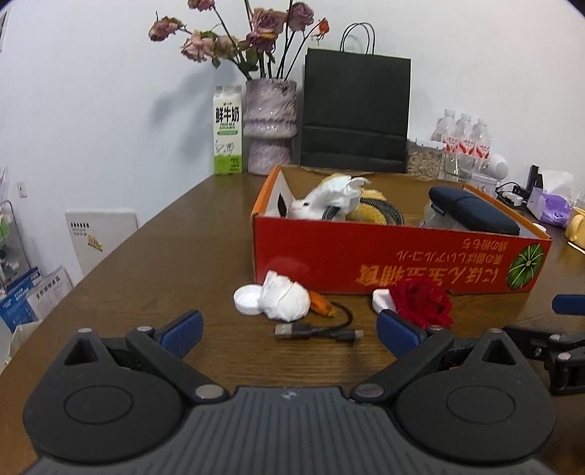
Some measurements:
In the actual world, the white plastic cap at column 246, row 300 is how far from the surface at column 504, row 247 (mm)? They're about 245mm apart.
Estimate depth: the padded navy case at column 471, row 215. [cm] The camera is 25.1cm from the padded navy case at column 471, row 215.
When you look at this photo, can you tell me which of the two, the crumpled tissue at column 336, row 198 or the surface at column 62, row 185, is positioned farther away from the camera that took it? The surface at column 62, row 185 is the farther one.
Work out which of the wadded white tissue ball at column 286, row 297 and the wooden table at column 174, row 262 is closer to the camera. The wadded white tissue ball.
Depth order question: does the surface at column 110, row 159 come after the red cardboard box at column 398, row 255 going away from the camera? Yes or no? yes
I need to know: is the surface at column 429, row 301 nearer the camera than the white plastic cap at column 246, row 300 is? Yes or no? yes
